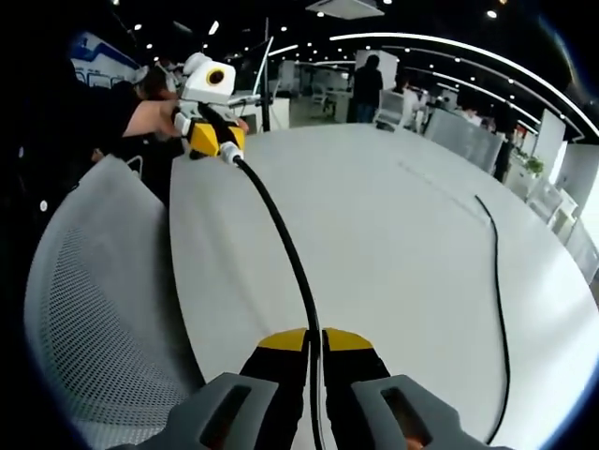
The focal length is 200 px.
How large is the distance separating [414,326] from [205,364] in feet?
0.73

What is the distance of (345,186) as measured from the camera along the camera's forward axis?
0.39 metres

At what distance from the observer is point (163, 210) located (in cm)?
34.3

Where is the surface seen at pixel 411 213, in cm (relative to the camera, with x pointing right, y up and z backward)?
(19.5, 3.8, -33.4)

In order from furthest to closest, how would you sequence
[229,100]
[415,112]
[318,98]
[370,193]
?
[318,98], [415,112], [229,100], [370,193]

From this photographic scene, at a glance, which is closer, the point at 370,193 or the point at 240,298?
the point at 240,298

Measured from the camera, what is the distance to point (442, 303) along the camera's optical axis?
0.20m

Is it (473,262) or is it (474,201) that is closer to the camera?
(473,262)

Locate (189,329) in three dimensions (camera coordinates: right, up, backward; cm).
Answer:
(-12.7, -10.4, -17.0)

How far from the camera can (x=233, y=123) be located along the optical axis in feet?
0.69

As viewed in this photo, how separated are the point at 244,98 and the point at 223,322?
0.68 m

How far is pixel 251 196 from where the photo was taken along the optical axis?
352 mm

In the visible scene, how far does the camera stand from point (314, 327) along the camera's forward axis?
109 mm

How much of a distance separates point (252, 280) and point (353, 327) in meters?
0.12

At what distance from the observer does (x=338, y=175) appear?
0.42m

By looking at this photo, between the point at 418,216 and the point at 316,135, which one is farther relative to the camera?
the point at 316,135

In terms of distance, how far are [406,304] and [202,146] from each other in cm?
28.6

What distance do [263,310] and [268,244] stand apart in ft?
0.32

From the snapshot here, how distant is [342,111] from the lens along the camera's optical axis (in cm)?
362.6

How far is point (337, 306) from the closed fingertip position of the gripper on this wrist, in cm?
8.6

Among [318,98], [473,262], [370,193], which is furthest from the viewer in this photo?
[318,98]

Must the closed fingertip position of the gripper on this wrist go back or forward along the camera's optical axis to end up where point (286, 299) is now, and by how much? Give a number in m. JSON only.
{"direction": "forward", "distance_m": 0.083}

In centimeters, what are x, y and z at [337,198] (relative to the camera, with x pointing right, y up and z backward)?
(5.6, 6.4, -35.5)

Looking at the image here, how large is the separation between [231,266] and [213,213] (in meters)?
0.13

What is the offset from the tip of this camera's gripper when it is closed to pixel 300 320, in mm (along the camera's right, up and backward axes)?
(-10, -27, -66)

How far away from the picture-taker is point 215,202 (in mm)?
339

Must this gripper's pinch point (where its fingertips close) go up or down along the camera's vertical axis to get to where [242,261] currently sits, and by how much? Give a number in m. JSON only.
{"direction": "up", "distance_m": 0.026}
